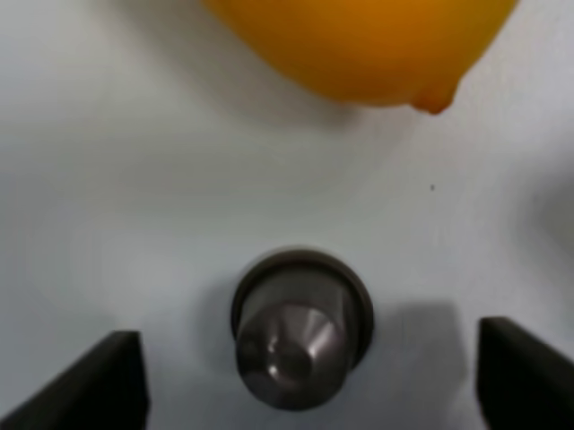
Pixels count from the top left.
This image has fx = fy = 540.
1. Depth check: which is nearer the camera, the rim-down capsule at column 300, row 327 or the orange at column 359, row 46? Answer in a sentence.
Out of the rim-down capsule at column 300, row 327 and the orange at column 359, row 46, closest to the camera is the orange.
2. How far into the scene is the spot at column 167, row 215, counting from the camera in cm? Answer in a sentence.
Measured from the camera, the spot at column 167, row 215 is 12.8 cm away.
3. For this image, determine the depth of the spot at column 392, row 383. (in cm) Answer in a sentence.
From the lens, the spot at column 392, row 383 is about 12.6 cm away.
4. what is distance of the spot at column 189, row 140 to the camera
(in cm) Answer in a sentence.
From the viewpoint of this photo, the spot at column 189, row 140 is 12.6 cm away.
5. How far off is the spot at column 125, row 98 from whoever took this picture in cm? Answer in a sentence.
The depth at the spot at column 125, row 98 is 12.7 cm.
6. Could you estimate how far the spot at column 31, row 212 is from the camera in cm? Answer in a sentence.
The spot at column 31, row 212 appears at a camera distance of 13.2 cm.
7. Estimate, in the real 3D scene, the distance from the spot at column 53, row 271 to the rim-down capsule at column 300, row 327. (in cm) Answer in a sentence.
The spot at column 53, row 271 and the rim-down capsule at column 300, row 327 sit about 6.7 cm from each other.
